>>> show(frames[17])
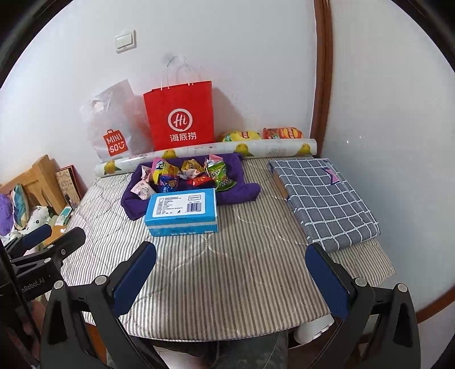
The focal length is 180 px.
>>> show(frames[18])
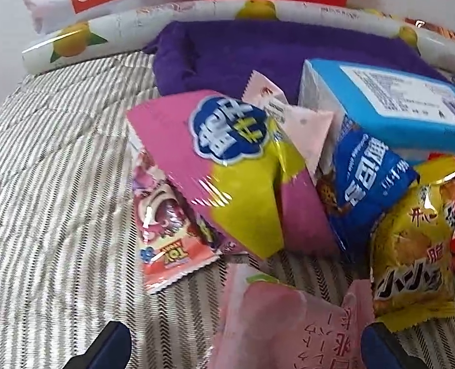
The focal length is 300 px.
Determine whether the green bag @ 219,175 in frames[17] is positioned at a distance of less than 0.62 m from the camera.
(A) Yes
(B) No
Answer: A
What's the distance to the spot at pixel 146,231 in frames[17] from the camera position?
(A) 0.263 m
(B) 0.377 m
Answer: B
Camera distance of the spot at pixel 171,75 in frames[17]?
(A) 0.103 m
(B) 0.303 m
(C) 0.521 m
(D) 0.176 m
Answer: C
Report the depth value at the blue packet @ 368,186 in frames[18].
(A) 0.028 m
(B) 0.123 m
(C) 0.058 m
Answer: B
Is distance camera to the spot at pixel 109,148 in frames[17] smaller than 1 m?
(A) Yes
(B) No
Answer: A
